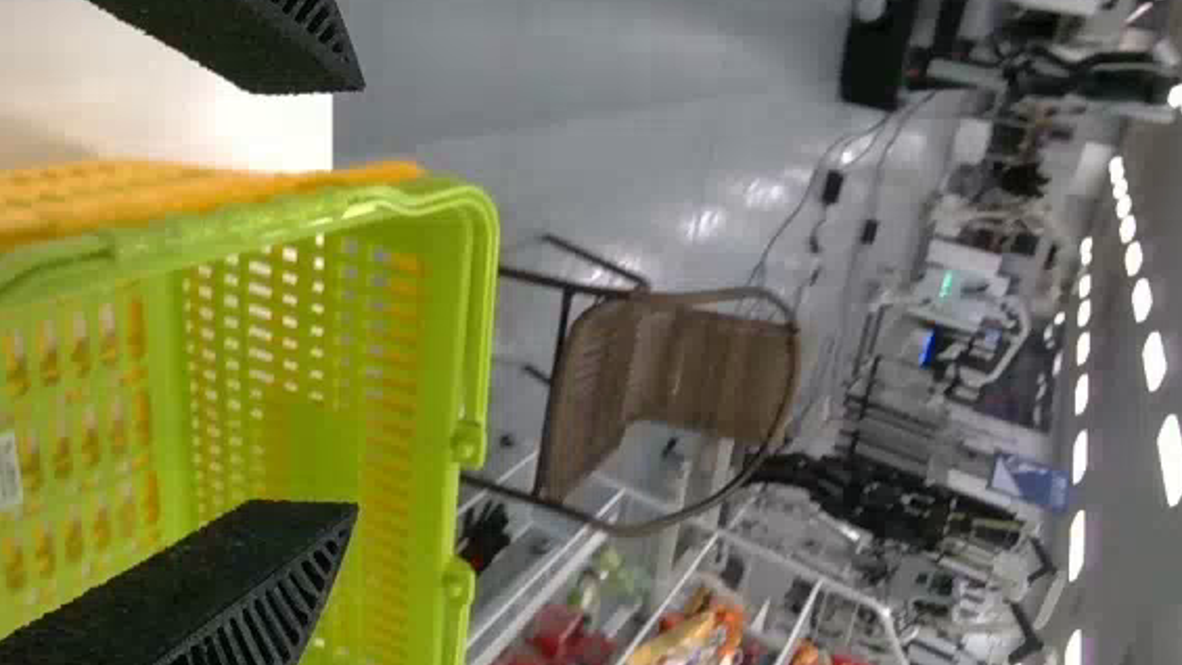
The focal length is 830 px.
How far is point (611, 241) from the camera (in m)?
2.517
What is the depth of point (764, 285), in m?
4.123
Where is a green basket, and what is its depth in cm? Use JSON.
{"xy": [183, 367], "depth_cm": 45.6}
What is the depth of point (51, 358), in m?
0.404
